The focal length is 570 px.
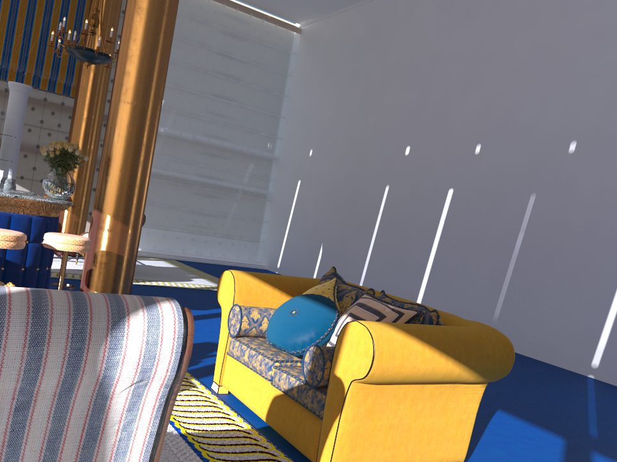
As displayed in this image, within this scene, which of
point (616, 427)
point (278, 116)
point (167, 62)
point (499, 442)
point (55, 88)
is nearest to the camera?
point (499, 442)

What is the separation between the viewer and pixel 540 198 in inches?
297

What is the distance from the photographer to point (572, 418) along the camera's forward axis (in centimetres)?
473

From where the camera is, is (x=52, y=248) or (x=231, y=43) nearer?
(x=52, y=248)

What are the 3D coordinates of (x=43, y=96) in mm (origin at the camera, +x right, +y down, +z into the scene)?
(-5027, -2553, 10850)

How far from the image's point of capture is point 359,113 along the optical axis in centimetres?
1115

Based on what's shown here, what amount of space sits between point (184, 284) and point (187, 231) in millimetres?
4050

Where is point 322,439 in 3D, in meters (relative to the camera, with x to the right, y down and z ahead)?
(0.07, 1.01, 2.74)

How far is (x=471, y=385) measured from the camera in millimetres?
3057

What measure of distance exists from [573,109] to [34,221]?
6.44 meters

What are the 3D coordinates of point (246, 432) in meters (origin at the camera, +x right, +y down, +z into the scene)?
(-0.35, 1.15, 3.24)

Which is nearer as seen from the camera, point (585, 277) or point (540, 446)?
point (540, 446)

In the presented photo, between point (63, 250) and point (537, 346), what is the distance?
5.74 meters

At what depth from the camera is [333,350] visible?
2877 mm

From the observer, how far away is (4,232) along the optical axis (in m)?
4.37

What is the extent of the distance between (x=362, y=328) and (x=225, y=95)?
35.5ft

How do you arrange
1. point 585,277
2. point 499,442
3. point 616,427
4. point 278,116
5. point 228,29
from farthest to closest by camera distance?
point 278,116
point 228,29
point 585,277
point 616,427
point 499,442

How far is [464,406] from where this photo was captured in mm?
3079

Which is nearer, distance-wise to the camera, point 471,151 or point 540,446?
point 540,446

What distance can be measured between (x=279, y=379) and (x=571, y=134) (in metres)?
5.83

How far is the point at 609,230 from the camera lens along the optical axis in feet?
22.0

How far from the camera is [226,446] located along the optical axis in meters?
3.00

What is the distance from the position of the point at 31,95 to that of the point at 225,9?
14.5ft
